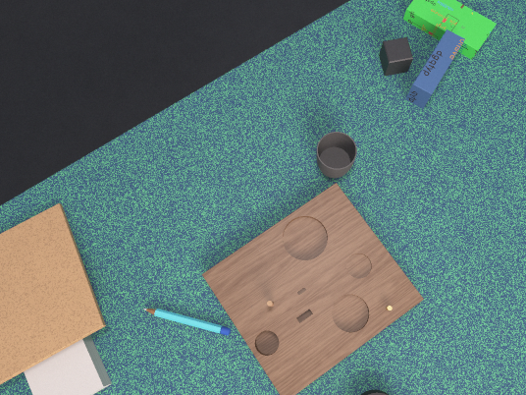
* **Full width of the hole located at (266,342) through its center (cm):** 2.7 centimetres
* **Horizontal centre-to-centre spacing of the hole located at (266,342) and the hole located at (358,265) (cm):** 13.8 centimetres
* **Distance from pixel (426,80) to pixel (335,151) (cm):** 14.1 centimetres
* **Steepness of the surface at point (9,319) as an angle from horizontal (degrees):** 10 degrees
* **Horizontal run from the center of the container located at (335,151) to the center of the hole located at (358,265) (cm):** 13.6 centimetres
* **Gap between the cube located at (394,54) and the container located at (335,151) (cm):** 11.6 centimetres
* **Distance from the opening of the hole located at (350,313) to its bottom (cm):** 0.7 centimetres
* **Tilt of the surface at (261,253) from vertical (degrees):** 90 degrees
